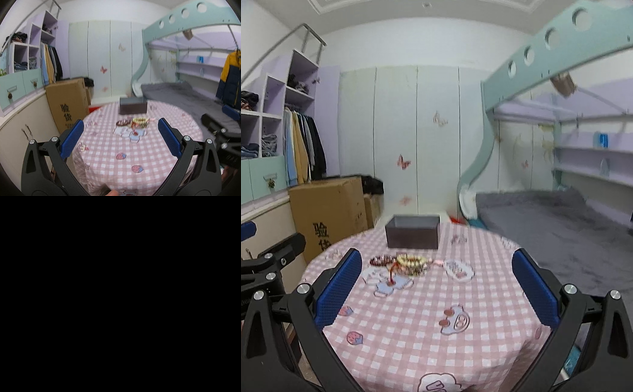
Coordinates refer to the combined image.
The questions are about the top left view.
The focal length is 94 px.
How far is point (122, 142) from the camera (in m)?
0.29
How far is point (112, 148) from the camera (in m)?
0.26
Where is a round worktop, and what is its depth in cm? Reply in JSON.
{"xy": [150, 158], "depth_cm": 21.6}
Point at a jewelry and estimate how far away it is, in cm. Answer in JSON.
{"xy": [135, 122], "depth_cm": 38.2}
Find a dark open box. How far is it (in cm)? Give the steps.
Location: (133, 107)
Endpoints: (119, 106), (147, 104)
Span in pixels = √((147 - 119)² + (106 - 104)²) = 28 px
Real span ≈ 14.0 cm
Depth = focal length × real span / span in pixels = 94 × 14.0 / 28 = 47.0 cm
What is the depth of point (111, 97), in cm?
163.7
